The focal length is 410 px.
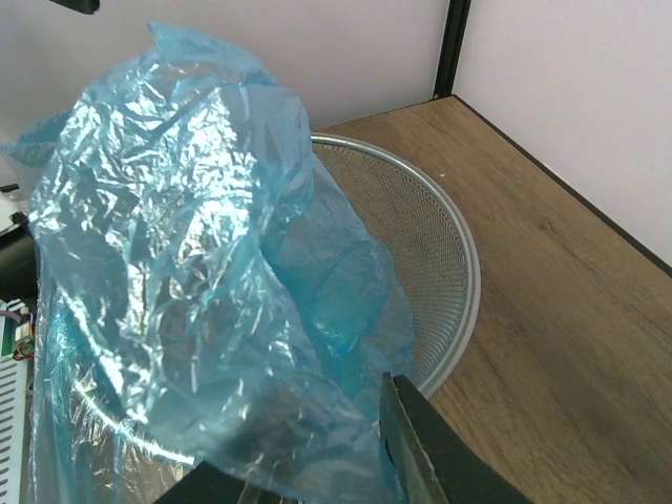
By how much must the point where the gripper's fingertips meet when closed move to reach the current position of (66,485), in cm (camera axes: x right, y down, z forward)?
(-11.6, 6.5, 7.8)

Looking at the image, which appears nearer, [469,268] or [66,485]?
[66,485]

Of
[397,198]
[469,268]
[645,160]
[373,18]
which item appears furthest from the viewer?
[373,18]

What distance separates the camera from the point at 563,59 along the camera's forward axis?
0.629m

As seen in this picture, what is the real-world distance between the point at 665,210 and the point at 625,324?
7.35 inches

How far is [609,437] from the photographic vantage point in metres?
0.417

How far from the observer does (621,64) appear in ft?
1.813

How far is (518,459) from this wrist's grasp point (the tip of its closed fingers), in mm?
399

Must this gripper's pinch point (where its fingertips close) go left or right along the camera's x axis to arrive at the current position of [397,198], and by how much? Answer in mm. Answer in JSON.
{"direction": "right", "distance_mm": 44}

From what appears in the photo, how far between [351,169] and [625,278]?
458mm

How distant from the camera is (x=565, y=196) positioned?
0.654m

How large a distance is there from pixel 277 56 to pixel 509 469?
2.314 feet

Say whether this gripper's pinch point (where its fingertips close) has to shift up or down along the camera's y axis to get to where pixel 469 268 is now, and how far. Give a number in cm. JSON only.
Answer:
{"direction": "up", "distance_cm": 2.5}

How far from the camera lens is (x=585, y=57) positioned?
59.6 centimetres

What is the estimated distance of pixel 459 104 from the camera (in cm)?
83.8

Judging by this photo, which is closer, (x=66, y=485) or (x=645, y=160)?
(x=66, y=485)

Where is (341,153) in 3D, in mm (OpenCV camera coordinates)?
(6, -73, 307)

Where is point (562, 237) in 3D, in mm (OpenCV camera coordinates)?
(335, -21, 596)

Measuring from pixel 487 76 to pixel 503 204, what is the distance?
0.989 ft

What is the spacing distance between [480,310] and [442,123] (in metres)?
0.425

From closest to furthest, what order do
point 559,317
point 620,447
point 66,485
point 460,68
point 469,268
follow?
1. point 66,485
2. point 469,268
3. point 620,447
4. point 559,317
5. point 460,68

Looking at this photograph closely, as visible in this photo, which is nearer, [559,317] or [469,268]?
[469,268]

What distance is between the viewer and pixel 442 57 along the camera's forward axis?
2.830 feet

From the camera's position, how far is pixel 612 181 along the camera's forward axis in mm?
616

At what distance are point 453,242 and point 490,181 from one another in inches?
19.14

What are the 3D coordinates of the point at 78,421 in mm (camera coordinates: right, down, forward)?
(-110, 73, 174)

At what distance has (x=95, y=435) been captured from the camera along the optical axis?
0.171 metres
